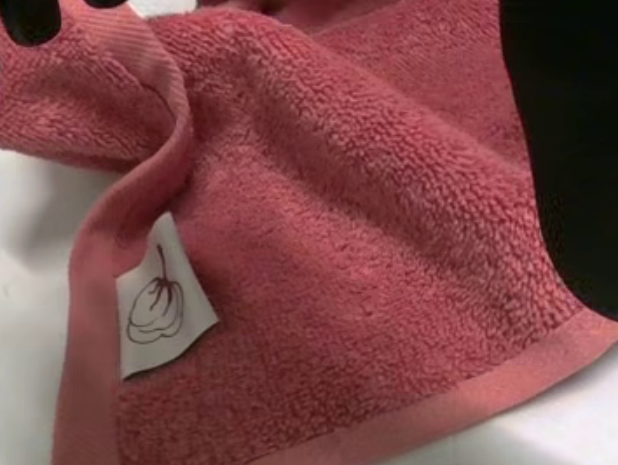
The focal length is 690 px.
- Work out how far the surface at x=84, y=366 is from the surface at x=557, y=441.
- It's about 0.119 meters.
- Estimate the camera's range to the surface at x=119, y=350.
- 0.193 meters.
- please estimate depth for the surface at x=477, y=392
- 0.162 meters, roughly.
